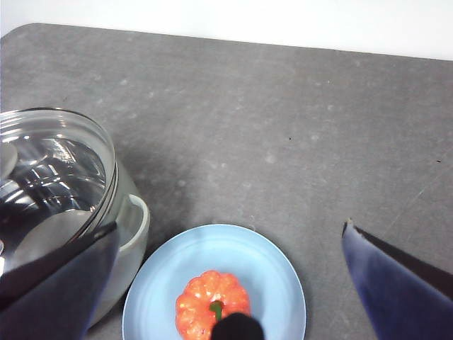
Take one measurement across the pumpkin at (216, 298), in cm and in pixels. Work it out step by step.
Physical span ≈ 7.4 cm
Opposite edges: (176, 325), (239, 283)
Span in pixels = √((239 - 176)² + (325 - 283)²) = 76 px
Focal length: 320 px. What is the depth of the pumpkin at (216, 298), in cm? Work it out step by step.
Depth = focal length · physical span / span in pixels = 320 · 7.4 / 76 = 31.2 cm
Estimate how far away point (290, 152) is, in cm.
51.7
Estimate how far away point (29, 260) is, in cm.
41.5
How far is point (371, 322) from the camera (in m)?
0.11
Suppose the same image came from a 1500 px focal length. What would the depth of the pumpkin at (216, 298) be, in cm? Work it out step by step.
Depth = focal length · physical span / span in pixels = 1500 · 7.4 / 76 = 146.1 cm
